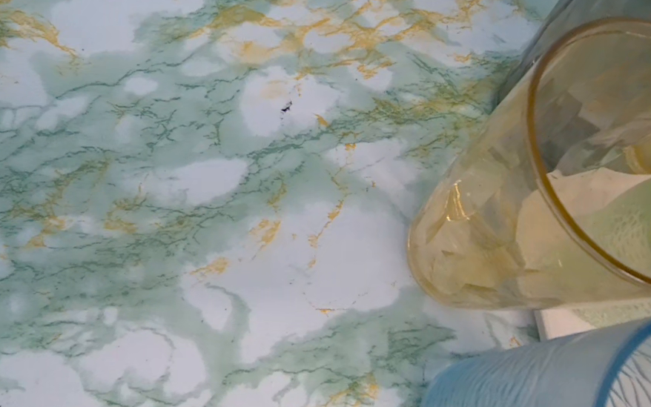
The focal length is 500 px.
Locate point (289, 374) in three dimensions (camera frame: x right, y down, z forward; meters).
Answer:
(-0.019, 0.080, 0.251)

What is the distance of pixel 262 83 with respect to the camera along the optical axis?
0.966ft

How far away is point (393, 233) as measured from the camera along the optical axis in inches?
11.16

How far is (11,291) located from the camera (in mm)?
235

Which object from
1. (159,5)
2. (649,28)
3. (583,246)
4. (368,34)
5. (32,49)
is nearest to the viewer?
(583,246)

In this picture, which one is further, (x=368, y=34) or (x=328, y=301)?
(x=368, y=34)

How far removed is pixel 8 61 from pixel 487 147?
0.259 m

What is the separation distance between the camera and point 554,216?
14.4 centimetres

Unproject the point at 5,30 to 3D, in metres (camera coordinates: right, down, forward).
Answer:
(-0.187, -0.095, 0.273)

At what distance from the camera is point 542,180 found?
144 millimetres

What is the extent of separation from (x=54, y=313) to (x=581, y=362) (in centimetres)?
22.4

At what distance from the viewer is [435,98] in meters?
0.314

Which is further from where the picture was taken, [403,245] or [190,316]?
[403,245]

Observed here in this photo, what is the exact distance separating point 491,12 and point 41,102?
0.286 meters

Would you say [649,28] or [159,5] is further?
[159,5]

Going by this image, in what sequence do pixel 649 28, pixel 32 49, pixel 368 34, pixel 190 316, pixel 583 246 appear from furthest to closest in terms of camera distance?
pixel 368 34 → pixel 32 49 → pixel 190 316 → pixel 649 28 → pixel 583 246

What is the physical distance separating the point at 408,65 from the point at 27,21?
0.756 feet

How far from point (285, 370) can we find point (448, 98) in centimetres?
18.0

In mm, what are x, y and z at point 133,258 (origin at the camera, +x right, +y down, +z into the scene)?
(-100, 26, 251)

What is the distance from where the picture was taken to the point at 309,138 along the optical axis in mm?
290

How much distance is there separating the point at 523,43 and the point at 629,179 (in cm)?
15.2

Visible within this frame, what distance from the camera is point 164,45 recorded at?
28.9 cm

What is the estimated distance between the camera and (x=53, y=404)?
0.738 feet
